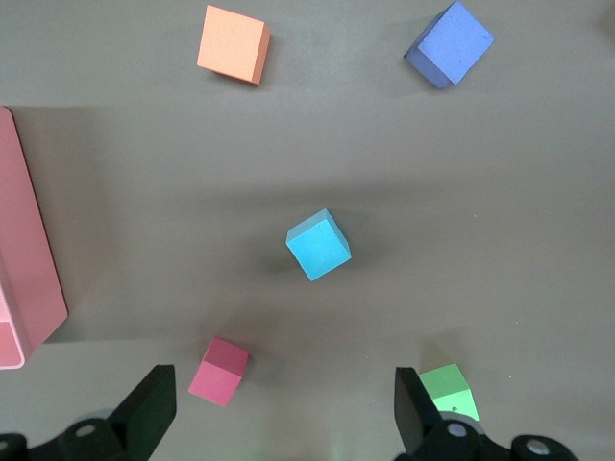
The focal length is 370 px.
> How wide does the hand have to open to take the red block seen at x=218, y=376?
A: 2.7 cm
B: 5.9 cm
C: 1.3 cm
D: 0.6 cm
B
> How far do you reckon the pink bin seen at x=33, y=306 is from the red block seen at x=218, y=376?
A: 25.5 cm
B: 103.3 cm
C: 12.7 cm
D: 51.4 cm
A
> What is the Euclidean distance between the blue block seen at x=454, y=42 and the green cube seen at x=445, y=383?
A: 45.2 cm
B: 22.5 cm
A
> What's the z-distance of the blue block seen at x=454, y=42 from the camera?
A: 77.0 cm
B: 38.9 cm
B
